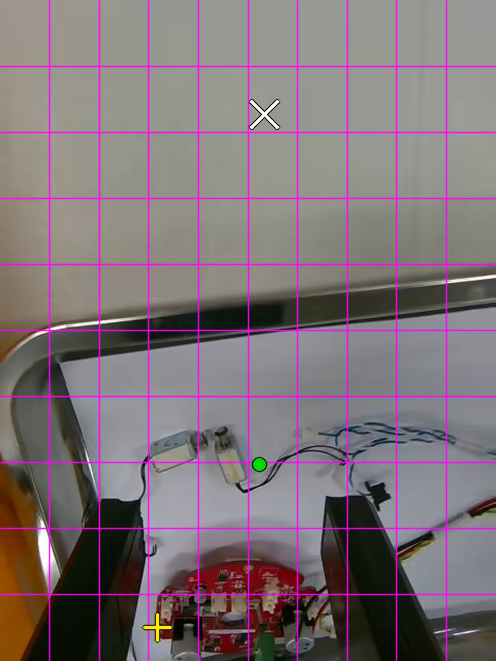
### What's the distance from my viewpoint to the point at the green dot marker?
21.2 cm

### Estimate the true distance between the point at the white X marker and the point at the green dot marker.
16.6 cm

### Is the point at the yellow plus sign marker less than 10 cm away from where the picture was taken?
no

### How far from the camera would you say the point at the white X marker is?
16.6 cm

